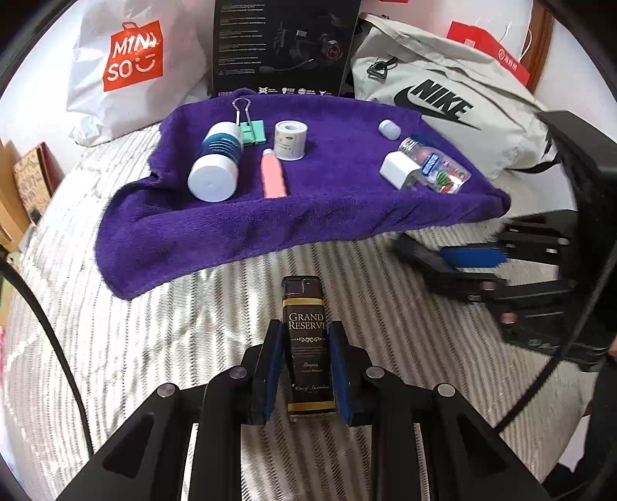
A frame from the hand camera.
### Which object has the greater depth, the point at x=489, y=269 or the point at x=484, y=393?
It's the point at x=489, y=269.

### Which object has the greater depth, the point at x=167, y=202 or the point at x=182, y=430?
It's the point at x=167, y=202.

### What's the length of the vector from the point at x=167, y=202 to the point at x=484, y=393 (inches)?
Roughly 10.1 inches in a straight line.

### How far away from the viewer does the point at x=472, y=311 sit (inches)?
The depth is 5.8 inches.

